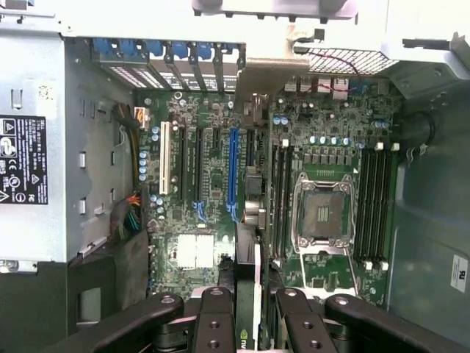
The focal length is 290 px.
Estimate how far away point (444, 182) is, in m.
0.280
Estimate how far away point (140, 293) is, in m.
0.324
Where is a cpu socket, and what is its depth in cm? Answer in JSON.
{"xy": [322, 227], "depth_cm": 36.3}
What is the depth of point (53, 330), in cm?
21.9
